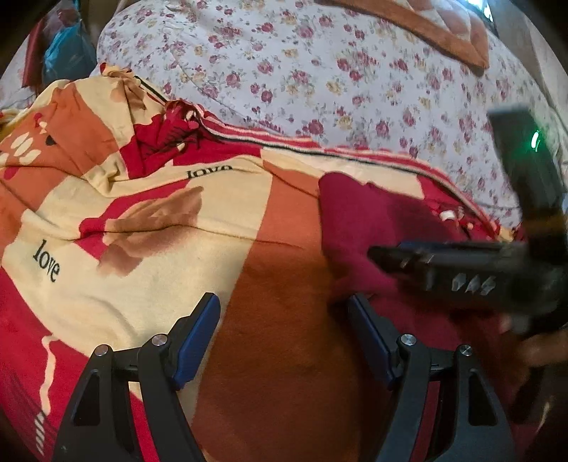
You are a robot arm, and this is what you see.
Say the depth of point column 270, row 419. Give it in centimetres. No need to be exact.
Depth: 9 centimetres.

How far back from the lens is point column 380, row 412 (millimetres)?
About 85 millimetres from the camera.

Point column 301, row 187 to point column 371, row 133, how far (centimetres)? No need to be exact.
The distance is about 17 centimetres.

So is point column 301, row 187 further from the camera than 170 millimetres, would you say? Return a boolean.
true

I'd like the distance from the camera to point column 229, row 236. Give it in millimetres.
Its depth is about 166 millimetres.

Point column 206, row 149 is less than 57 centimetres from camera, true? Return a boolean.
true

